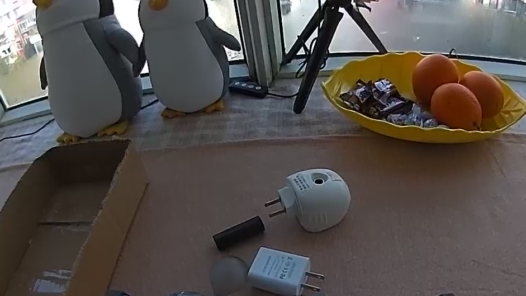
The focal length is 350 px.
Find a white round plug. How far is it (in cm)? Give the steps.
Location: (317, 200)
Opposite edges: (290, 175), (342, 220)
Apparent span = √((342 - 290)² + (220 - 175)²) = 69 px
Real span ≈ 6.8 cm
Depth = focal length × real span / apparent span = 350 × 6.8 / 69 = 34.5 cm
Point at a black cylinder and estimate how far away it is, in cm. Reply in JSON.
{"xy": [238, 232], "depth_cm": 34.2}
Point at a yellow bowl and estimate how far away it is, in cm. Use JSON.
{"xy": [423, 134], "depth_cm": 37.5}
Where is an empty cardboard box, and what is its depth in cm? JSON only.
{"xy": [54, 243], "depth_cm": 36.5}
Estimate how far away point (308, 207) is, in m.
0.319
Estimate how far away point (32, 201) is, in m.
0.386
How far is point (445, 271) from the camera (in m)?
0.298
